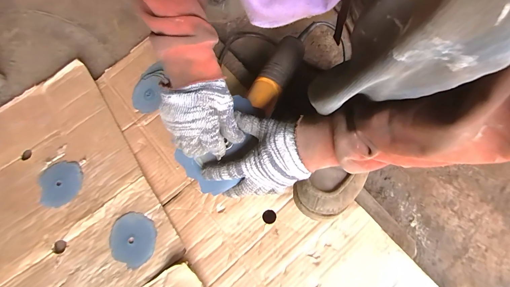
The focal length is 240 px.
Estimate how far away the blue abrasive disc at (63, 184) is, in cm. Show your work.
Edges: (60, 161), (60, 206)
Real span ~ 8.9 cm
Span in the image = 206 - 161 = 45 px
Depth = focal length * real span / span in the image = 240 * 8.9 / 45 = 47.5 cm
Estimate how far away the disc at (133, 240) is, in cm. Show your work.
Edges: (133, 211), (133, 269)
Real span ~ 10.5 cm
Span in the image = 269 - 211 = 58 px
Depth = focal length * real span / span in the image = 240 * 10.5 / 58 = 43.4 cm
